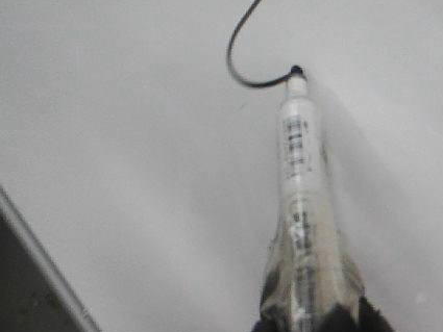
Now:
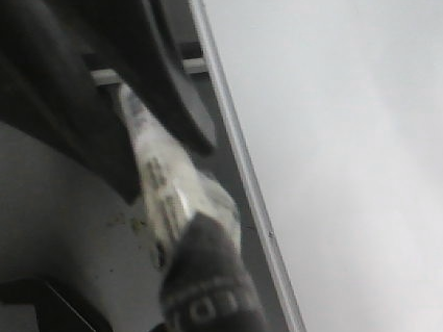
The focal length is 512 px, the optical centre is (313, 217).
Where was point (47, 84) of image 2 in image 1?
moved
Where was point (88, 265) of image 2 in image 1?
out of view
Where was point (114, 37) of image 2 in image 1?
moved
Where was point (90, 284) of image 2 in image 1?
out of view
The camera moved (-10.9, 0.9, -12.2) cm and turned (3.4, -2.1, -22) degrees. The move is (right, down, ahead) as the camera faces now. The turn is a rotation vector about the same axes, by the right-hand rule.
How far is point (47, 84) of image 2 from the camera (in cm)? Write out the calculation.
In image 1: it moved, so can't triangulate
Depth by eye ≈ 12.7 cm
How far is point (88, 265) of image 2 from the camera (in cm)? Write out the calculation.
In image 1: out of view, so can't triangulate
Depth by eye ≈ 106.2 cm
